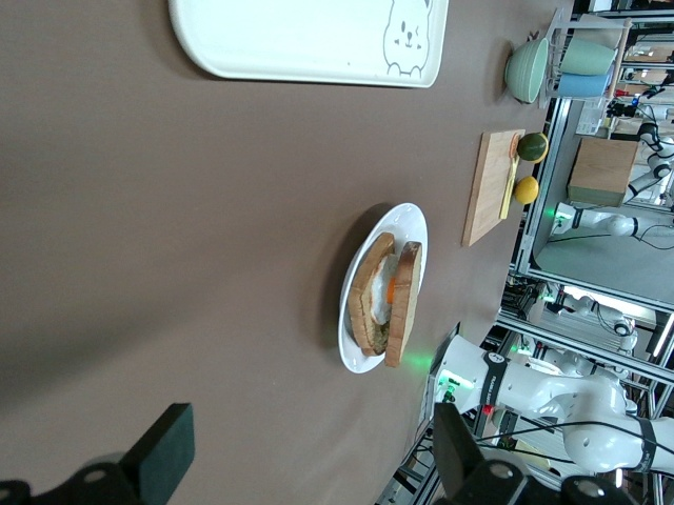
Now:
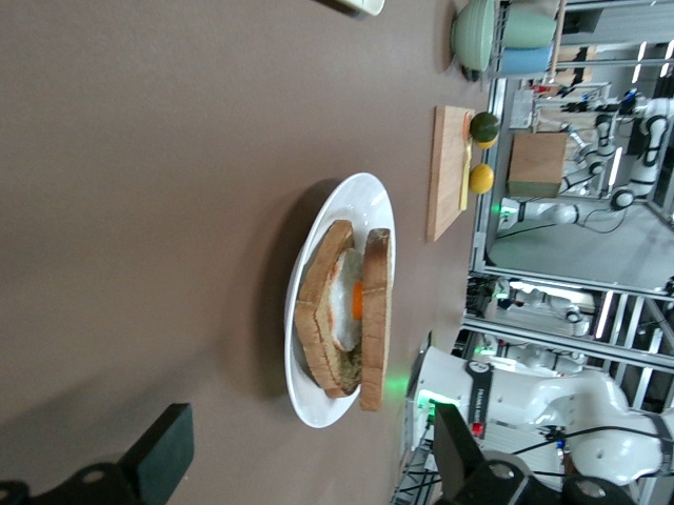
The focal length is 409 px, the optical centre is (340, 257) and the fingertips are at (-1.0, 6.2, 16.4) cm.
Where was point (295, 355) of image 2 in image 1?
[345, 323]
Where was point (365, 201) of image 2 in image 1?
[407, 220]
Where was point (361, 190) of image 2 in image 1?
[405, 214]
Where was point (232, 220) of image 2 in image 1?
[317, 234]
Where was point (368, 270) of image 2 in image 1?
[399, 272]
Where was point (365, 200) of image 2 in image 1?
[407, 219]
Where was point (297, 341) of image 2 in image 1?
[347, 313]
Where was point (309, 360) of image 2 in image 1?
[353, 326]
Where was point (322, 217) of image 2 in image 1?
[375, 231]
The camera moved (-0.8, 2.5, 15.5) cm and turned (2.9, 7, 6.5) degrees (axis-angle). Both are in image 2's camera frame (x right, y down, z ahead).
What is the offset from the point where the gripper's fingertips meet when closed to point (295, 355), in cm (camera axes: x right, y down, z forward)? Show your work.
Same point in image 1: (345, 323)
Lens distortion: small
Corrected for the turn = (345, 323) rotated by (-2.9, -7, -6.5) degrees = (304, 347)
Parallax in x = 304 − 295 = 9 px, too small to triangulate
Estimated depth ≈ 32.3 cm
Right of the camera = (x − centre x) × depth / focal length = (295 − 340) × 32.3 / 409 = -3.6 cm
Down from the camera = (y − centre y) × depth / focal length = (355 − 257) × 32.3 / 409 = 7.7 cm
Offset = (right, down, depth) − fingertips = (-3.6, 7.7, 32.3) − (-1.0, 6.2, 16.4) = (-2.6, 1.5, 15.9) cm
Would the fingertips close on that exact spot? no
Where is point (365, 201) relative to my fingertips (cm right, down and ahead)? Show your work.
Same point in image 1: (407, 220)
Lens distortion: small
Corrected for the turn = (407, 220) rotated by (-2.9, -7, -6.5) degrees = (353, 237)
Parallax in y = 237 − 201 = 36 px
Pixels from centre = 237 − 257 = -20 px
Depth = (focal length × move down − pixels from centre × move ahead) / parallax = (409 × 2.5 − (-20) × 15.5) / 36 = (1022.5 − (-310)) / 36 = 1332.5 / 36 = 37.0 cm
Right of the camera = (x − centre x) × depth / focal length = (365 − 340) × 37.0 / 409 = 2.3 cm
Down from the camera = (y − centre y) × depth / focal length = (201 − 257) × 37.0 / 409 = -5.1 cm
Offset = (right, down, depth) − fingertips = (2.3, -5.1, 37.0) − (-1.0, 6.2, 16.4) = (3.3, -11.3, 20.6) cm
Would the fingertips close on that exact spot? no
